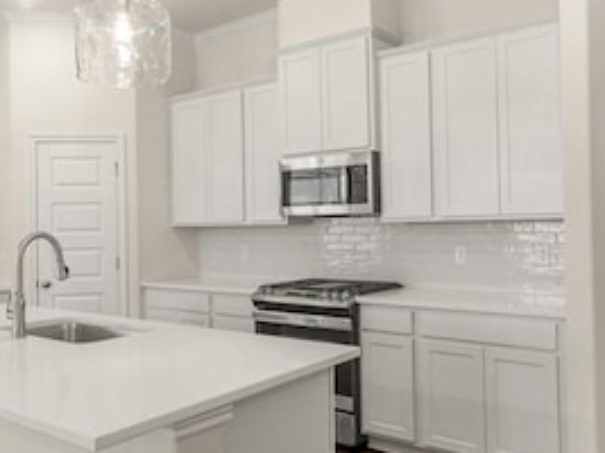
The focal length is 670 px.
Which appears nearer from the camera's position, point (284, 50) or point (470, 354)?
point (470, 354)

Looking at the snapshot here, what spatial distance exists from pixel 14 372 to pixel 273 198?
299 cm

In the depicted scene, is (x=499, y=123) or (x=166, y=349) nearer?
(x=166, y=349)

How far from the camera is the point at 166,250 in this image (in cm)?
531

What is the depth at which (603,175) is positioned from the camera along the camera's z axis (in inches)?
129

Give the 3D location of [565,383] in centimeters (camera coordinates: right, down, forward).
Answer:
(121, 73, 322)

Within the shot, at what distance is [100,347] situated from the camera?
2248 mm

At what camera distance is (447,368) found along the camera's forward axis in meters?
3.58

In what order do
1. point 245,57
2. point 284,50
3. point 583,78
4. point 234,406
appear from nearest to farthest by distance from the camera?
1. point 234,406
2. point 583,78
3. point 284,50
4. point 245,57

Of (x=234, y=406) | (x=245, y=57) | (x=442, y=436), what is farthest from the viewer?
(x=245, y=57)

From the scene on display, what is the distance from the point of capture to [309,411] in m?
2.16

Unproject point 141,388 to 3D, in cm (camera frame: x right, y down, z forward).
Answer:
(-42, 42, 168)

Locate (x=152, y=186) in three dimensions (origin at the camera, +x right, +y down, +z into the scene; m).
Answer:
(-1.20, -0.32, 5.20)

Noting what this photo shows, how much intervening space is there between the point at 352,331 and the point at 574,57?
182cm

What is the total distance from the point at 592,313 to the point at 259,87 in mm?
2740

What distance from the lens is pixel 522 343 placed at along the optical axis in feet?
11.0

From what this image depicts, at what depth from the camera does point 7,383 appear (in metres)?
1.72

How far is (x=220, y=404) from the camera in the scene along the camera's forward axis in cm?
162

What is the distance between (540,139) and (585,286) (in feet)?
2.92

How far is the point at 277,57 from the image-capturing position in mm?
4511

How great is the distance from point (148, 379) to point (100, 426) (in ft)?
1.37

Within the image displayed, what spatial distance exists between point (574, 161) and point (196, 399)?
2.21 meters

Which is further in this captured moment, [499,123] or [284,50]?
[284,50]
